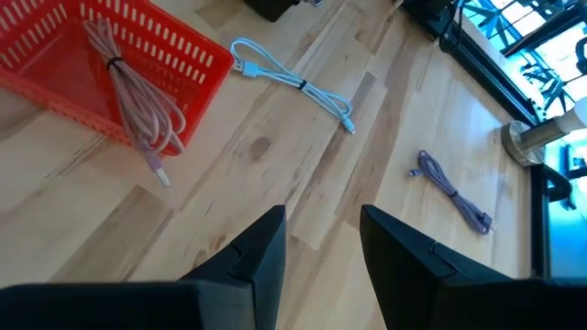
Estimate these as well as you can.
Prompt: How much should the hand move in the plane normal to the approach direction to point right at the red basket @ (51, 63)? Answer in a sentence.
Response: Aligning the claw with the red basket @ (51, 63) in gripper coordinates takes 21.5 centimetres left and 5.0 centimetres up.

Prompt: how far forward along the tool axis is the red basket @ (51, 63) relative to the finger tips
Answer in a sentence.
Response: In the gripper's forward direction, the gap from the tips to the red basket @ (51, 63) measures 16.2 centimetres.

